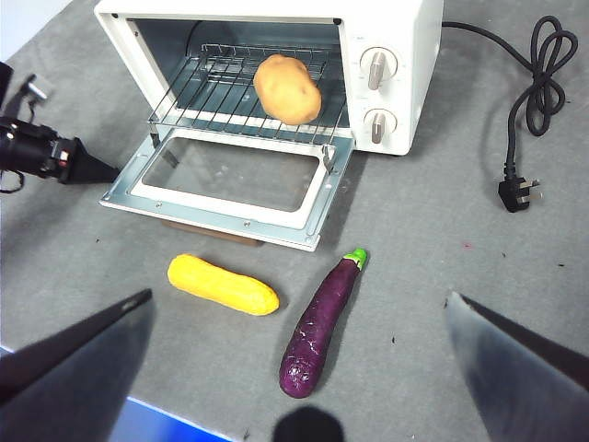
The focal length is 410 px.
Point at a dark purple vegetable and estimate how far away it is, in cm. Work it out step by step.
Location: (304, 359)
Opposite edges: (290, 395), (344, 256)
Apparent size = sqrt((344 - 290)^2 + (395 - 256)^2) = 149 px
True size ≈ 14.7 cm
Distance = focal length * true size / apparent size = 410 * 14.7 / 149 = 40.4 cm
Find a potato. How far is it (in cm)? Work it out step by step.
Location: (287, 91)
Opposite edges: (267, 58), (305, 123)
Apparent size = sqrt((305 - 267)^2 + (123 - 58)^2) = 75 px
True size ≈ 8.2 cm
Distance = focal length * true size / apparent size = 410 * 8.2 / 75 = 44.8 cm
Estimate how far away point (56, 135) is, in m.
0.54
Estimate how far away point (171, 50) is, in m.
0.56
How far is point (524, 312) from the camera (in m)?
0.40
